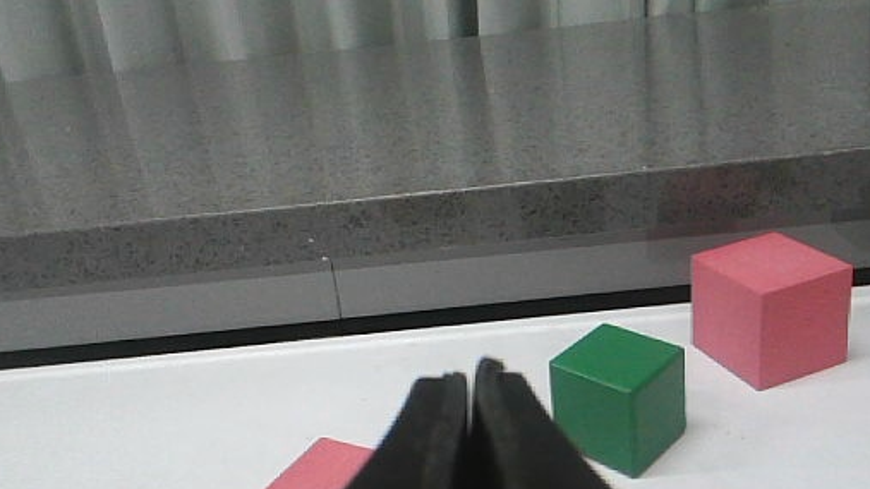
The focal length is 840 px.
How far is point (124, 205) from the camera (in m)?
0.574
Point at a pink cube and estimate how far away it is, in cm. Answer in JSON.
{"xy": [769, 294], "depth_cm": 44.3}
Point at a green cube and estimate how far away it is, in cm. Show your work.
Location: (616, 380)
Edges: (615, 326), (619, 470)
Span in pixels = √((619 − 615)² + (470 − 326)²) = 144 px
Actual span ≈ 7.3 cm
Distance from the camera = focal length × actual span / span in pixels = 840 × 7.3 / 144 = 42.6 cm
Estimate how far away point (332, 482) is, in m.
0.335
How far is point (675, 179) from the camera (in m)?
0.527
